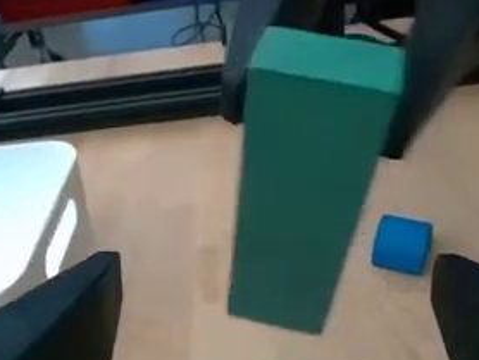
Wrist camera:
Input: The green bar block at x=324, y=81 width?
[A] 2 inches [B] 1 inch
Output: B
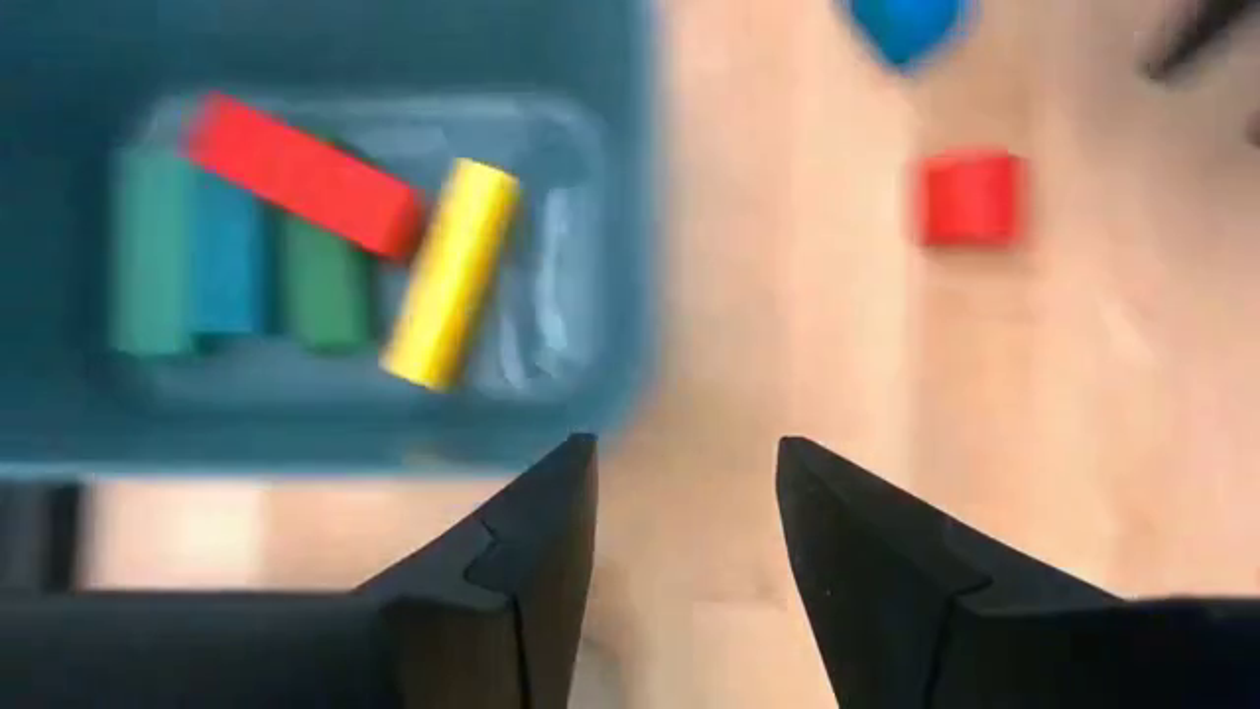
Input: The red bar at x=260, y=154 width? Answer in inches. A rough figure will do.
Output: 1 inch
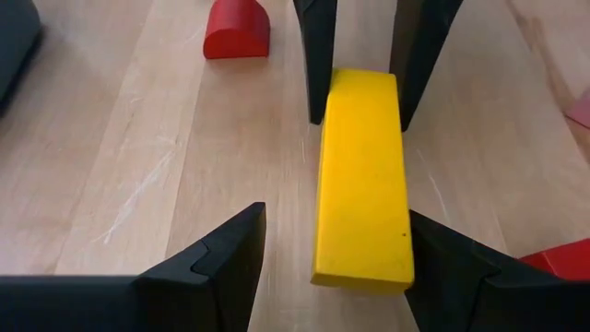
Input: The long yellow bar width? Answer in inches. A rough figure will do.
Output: 1 inch
